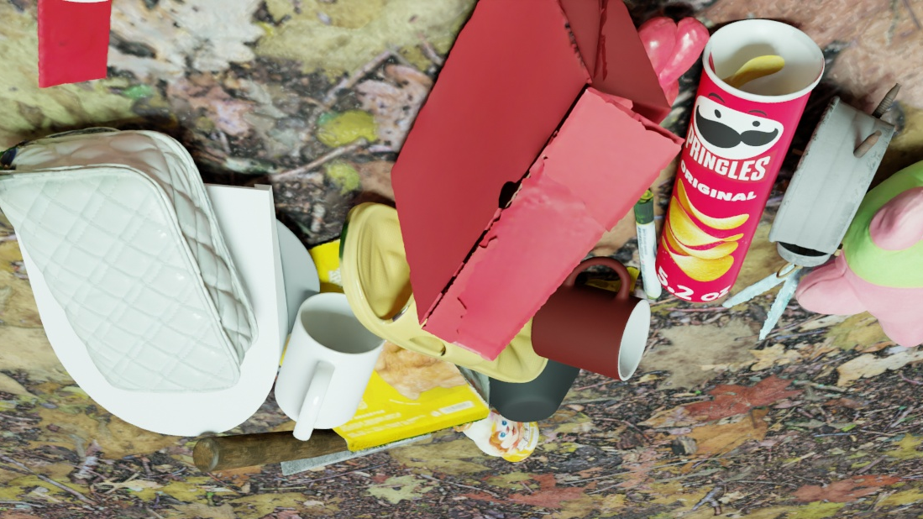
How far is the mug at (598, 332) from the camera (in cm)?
67.2
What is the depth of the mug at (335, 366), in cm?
63.5
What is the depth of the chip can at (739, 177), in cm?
54.9
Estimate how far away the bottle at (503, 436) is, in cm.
90.1
